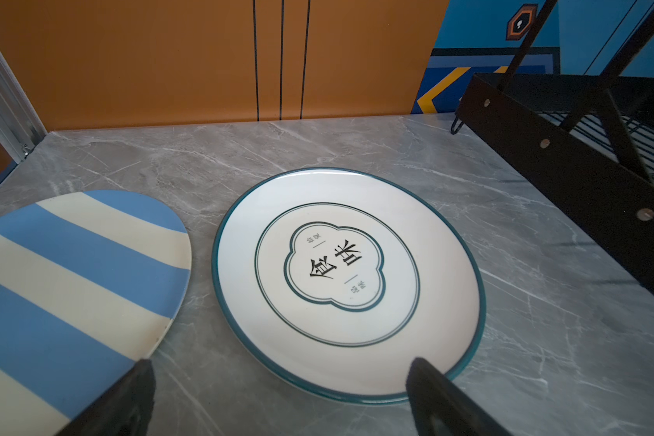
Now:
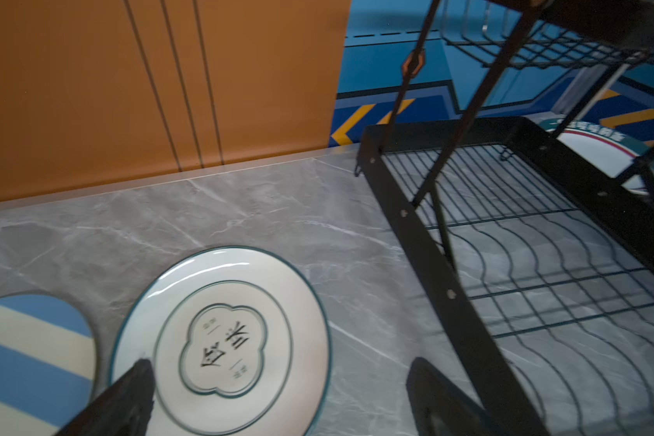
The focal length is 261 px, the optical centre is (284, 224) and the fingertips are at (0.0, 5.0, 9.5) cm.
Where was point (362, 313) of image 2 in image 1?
[494, 252]
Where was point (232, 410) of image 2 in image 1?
[355, 324]
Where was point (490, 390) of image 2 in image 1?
out of view
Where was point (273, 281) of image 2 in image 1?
[386, 207]
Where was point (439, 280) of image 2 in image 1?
[620, 200]
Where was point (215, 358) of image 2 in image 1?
[326, 271]
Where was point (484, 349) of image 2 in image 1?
out of view
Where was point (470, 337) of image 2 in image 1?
out of view
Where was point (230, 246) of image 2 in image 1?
[332, 168]
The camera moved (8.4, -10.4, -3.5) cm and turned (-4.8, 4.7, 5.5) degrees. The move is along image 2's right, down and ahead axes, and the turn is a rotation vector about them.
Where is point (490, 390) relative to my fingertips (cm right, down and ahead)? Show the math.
Match in image 1: out of view, so can't triangulate
Depth by eye: about 20.8 cm
Right of the camera: about 16.5 cm
Down from the camera: about 12.4 cm
From the fingertips = (right, down, depth) - fingertips = (16.5, 12.4, 20.8) - (0.0, 5.0, 9.5) = (16.5, 7.4, 11.3) cm
Is that point where the fingertips would close? no
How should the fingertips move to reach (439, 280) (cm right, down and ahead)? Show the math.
Match in image 1: (620, 200)
Lens distortion: small
Corrected for the turn = (620, 200) rotated by (4.8, -4.7, -5.5) degrees = (569, 152)
Disparity in x = 569 - 439 = 130 px
Pixels from centre = 569 - 284 = 285 px
Depth = (focal length * move right - pixels from centre * move ahead) / disparity = (261 * 8.4 - 285 * (-3.5)) / 130 = (2192.4 - (-997.5)) / 130 = 3189.9 / 130 = 24.5 cm
Right of the camera: about 14.6 cm
Down from the camera: about 4.9 cm
From the fingertips = (right, down, depth) - fingertips = (14.6, 4.9, 24.5) - (0.0, 5.0, 9.5) = (14.6, -0.1, 15.0) cm
Is that point where the fingertips would close? no
